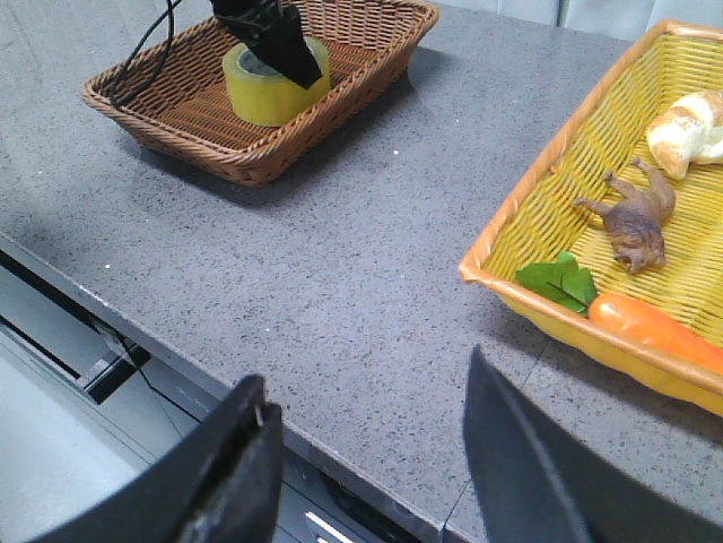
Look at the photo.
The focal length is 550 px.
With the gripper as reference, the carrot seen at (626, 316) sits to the right.
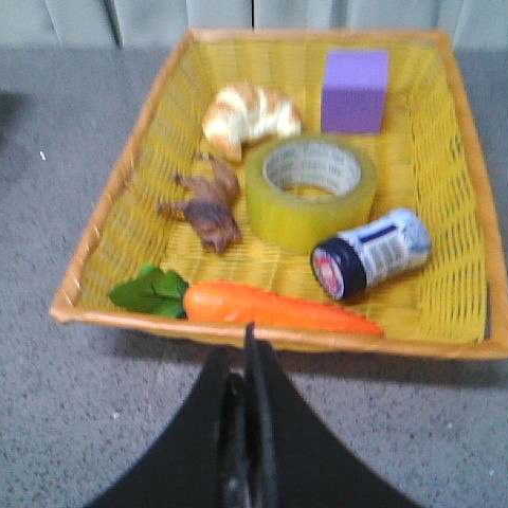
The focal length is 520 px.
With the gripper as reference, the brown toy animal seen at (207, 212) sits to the left.
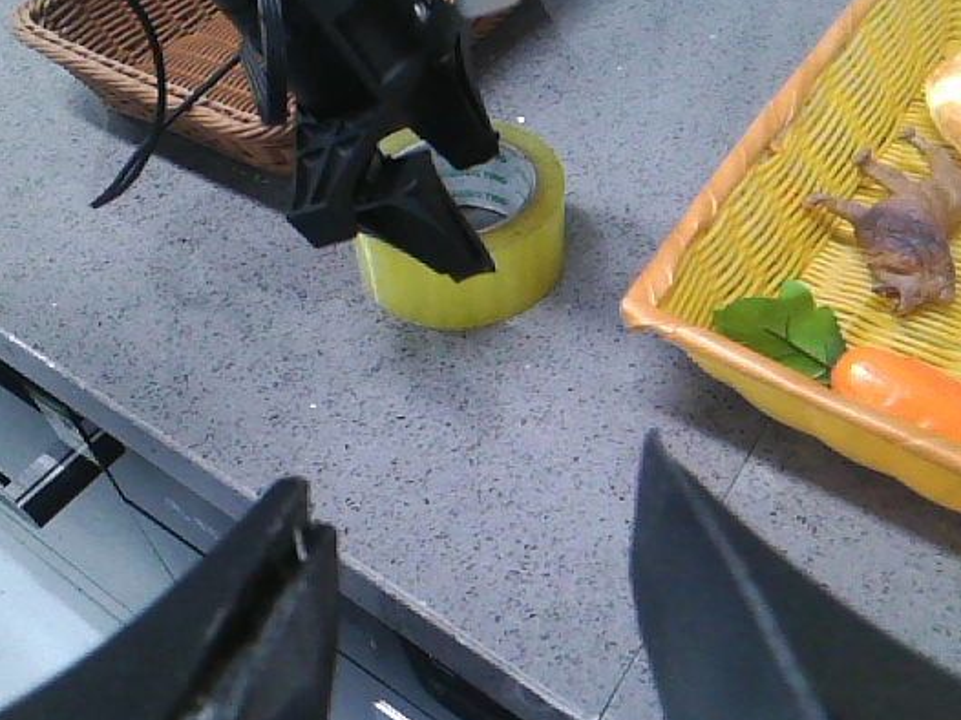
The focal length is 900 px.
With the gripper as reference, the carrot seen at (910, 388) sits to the right.
